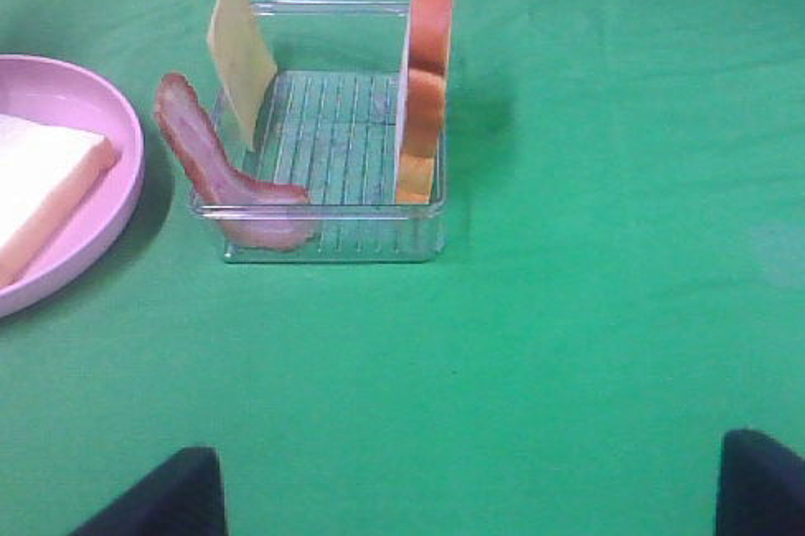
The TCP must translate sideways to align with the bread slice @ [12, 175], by 9.5 inches to the left.
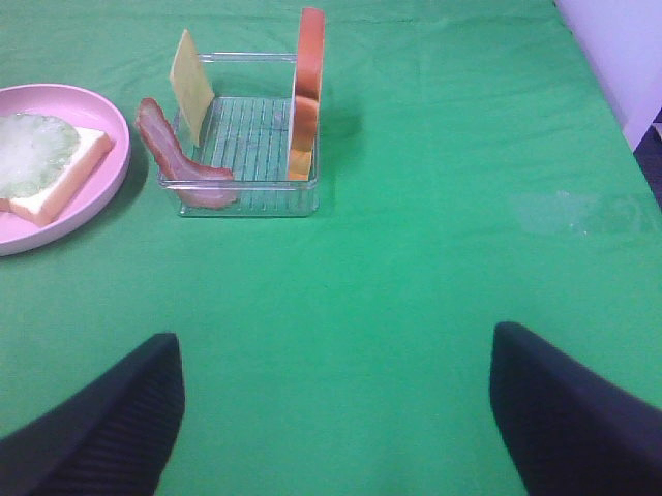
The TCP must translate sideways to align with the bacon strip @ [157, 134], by 5.3 inches to the left.
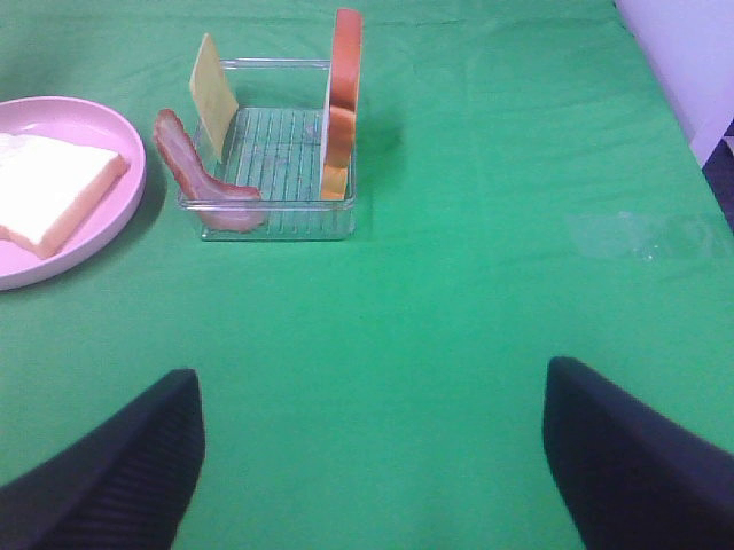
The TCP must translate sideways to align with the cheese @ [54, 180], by 9.5 inches to the left.
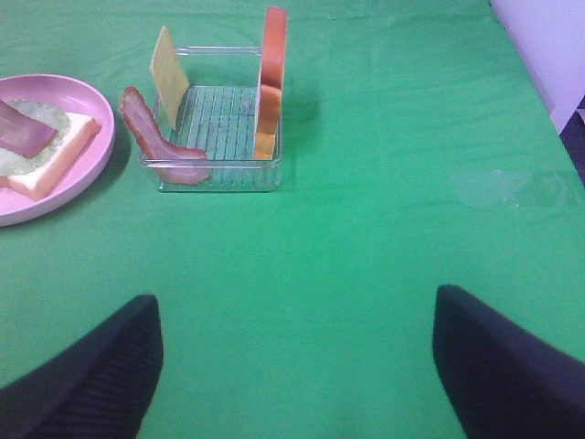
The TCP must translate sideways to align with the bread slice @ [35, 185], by 9.3 inches to the left.
